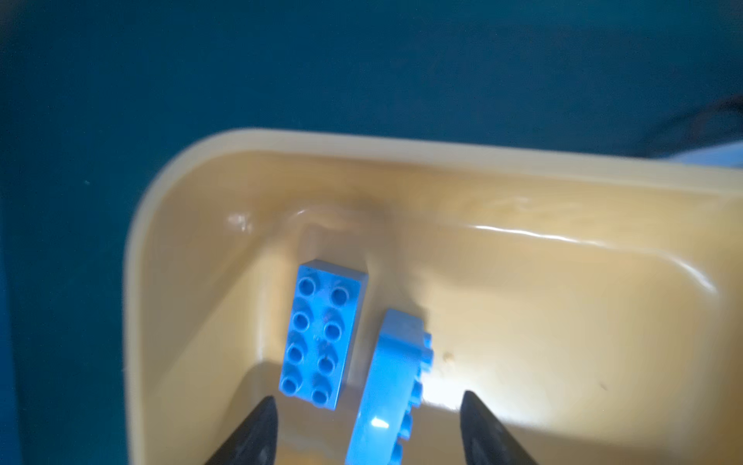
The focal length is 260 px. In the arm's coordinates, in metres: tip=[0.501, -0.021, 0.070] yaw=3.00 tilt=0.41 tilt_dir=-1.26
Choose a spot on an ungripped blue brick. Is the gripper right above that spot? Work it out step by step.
Ungripped blue brick: at (385, 382)
Spot straight below the gripper: (370, 381)
Error right in the picture: about 0.007 m
Error up in the picture: about 0.001 m
Picture right, in the arm's axes = (cos(yaw), sin(yaw)) = (cos(3.00), sin(3.00)) = (-0.990, 0.141)
Picture up, in the arm's axes = (-sin(yaw), cos(yaw)) = (-0.141, -0.990)
Move = error right * picture right + error up * picture up = 0.007 * (-0.990, 0.141) + 0.001 * (-0.141, -0.990) = (-0.007, 0.000) m
New position = tip + move = (0.501, -0.021) + (-0.007, 0.000) = (0.494, -0.021) m
Length of the move = sqrt((-0.007)^2 + 0.000^2) = 0.007 m
Lined up (within 0.02 m)? 0.007 < 0.02, so yes
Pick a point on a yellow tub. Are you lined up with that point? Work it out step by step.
Yellow tub: at (562, 169)
Spot straight below the gripper: (370, 381)
Error right in the picture: about 0.053 m
Error up in the picture: about 0.073 m
Picture right, in the arm's axes = (cos(yaw), sin(yaw)) = (cos(3.00), sin(3.00)) = (-0.990, 0.141)
Picture up, in the arm's axes = (-sin(yaw), cos(yaw)) = (-0.141, -0.990)
Move = error right * picture right + error up * picture up = 0.053 * (-0.990, 0.141) + 0.073 * (-0.141, -0.990) = (-0.063, -0.065) m
New position = tip + move = (0.501, -0.021) + (-0.063, -0.065) = (0.438, -0.086) m
Length of the move = sqrt((-0.063)^2 + (-0.065)^2) = 0.091 m
Lined up (within 0.02 m)? 0.091 >= 0.02, so no
